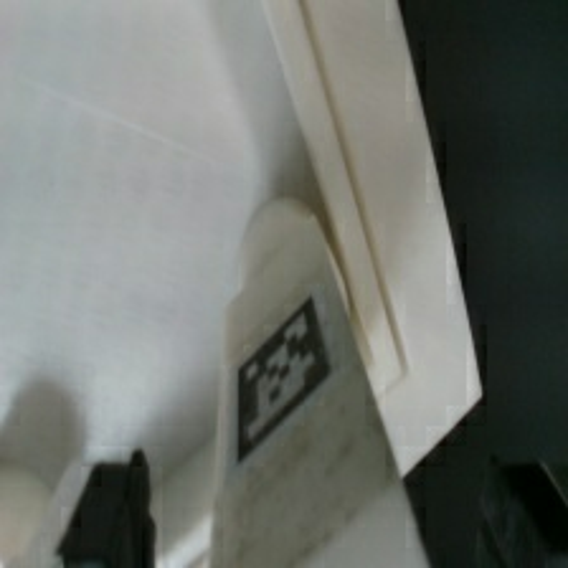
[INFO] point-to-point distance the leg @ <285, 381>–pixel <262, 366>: 1.0 centimetres
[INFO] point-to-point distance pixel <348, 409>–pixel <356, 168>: 5.4 centimetres
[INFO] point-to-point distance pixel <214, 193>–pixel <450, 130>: 8.2 centimetres
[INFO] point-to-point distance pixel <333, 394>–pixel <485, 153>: 10.4 centimetres
